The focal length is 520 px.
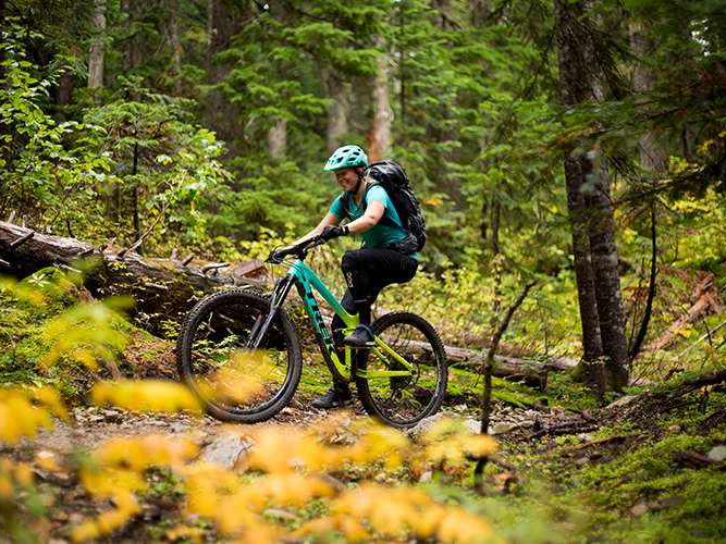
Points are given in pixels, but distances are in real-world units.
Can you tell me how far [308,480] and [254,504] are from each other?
0.36 meters

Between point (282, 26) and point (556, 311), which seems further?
point (282, 26)

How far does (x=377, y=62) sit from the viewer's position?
13172mm

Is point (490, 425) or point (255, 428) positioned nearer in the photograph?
point (255, 428)

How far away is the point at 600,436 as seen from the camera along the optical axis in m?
4.33

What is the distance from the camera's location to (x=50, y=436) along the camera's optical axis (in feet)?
10.3

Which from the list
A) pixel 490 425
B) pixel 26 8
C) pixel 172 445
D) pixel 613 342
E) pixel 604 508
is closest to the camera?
pixel 172 445

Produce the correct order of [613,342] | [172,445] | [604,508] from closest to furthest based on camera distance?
[172,445], [604,508], [613,342]

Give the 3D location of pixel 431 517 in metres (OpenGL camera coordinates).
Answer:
(0.28, -1.00, -2.14)

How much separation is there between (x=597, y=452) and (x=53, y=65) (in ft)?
39.8

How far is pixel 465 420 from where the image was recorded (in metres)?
4.58

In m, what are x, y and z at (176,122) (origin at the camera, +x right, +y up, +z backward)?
(-2.82, 2.27, -7.93)

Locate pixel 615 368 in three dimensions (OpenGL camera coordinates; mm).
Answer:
(3187, -1216, -6586)

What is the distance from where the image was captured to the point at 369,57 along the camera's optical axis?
41.6 feet

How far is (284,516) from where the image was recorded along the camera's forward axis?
248 centimetres

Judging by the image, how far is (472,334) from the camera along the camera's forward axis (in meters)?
8.56

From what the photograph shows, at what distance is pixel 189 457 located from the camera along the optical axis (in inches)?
120

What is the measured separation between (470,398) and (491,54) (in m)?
13.7

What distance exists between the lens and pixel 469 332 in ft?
28.4

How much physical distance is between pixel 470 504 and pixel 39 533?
1.66 metres

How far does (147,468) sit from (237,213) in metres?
10.1

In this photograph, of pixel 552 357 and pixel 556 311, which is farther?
pixel 556 311

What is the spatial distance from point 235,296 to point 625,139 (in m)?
2.83
